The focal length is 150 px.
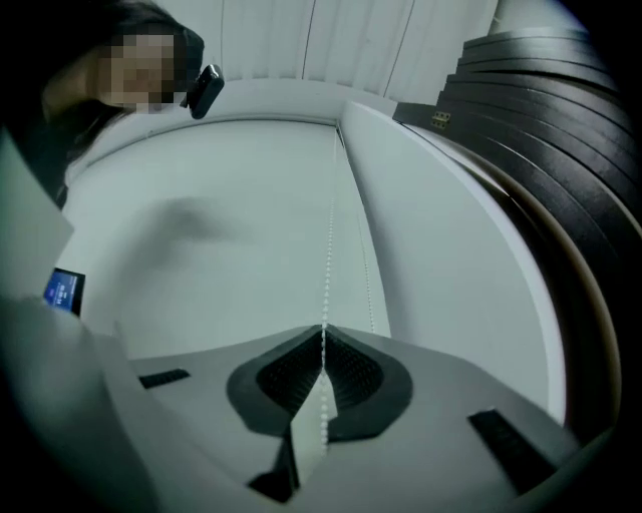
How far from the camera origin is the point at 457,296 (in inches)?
5.52

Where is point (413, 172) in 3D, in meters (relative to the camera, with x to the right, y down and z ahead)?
(0.170, -0.150, 0.236)

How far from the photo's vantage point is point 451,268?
15.5 centimetres

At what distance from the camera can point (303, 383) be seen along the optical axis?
79 mm

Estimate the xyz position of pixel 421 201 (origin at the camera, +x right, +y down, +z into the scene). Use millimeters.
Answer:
(165, -86, 217)

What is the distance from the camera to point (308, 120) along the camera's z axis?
88.5cm

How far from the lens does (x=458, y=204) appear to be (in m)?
0.149

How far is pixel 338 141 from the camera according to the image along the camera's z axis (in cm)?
68.4

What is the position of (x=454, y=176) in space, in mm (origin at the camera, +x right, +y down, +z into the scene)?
(179, -103, 152)

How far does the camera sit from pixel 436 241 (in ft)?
0.601

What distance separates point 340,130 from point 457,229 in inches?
40.55

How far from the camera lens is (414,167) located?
23.3 centimetres

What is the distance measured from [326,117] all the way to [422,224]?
117.3 centimetres

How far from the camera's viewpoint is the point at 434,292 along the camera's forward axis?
176 mm
